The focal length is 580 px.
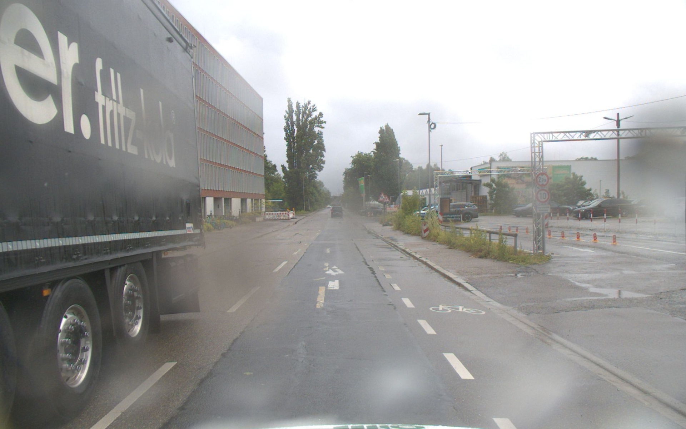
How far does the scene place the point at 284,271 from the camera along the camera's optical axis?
1401cm

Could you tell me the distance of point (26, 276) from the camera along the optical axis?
3.32 m

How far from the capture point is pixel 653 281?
36.2 feet

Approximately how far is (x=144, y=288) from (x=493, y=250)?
1316 cm

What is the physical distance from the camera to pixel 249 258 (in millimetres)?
18383

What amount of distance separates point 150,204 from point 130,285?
87cm

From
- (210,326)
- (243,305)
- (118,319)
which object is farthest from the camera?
(243,305)

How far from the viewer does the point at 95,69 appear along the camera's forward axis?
4.75 m

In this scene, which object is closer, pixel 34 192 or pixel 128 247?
pixel 34 192

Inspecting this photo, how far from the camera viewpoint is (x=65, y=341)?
3.85m

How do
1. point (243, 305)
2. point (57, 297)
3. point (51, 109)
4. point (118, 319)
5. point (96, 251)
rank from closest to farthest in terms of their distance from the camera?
point (57, 297), point (51, 109), point (96, 251), point (118, 319), point (243, 305)

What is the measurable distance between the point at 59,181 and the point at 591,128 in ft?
53.3

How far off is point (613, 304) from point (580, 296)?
0.93 m

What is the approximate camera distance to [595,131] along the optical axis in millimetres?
17523

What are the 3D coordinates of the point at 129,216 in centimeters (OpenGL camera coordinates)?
(-204, -5, -539)

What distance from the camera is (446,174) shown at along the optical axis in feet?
115

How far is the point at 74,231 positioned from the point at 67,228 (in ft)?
0.19

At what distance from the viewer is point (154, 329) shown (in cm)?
617

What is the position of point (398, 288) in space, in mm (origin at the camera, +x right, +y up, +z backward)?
(968, -1427, -11178)

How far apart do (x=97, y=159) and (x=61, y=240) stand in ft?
4.70

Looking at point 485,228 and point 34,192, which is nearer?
point 34,192

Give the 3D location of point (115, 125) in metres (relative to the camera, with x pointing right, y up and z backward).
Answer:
(-2.10, 0.73, -5.20)

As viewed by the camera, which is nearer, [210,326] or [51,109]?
[51,109]
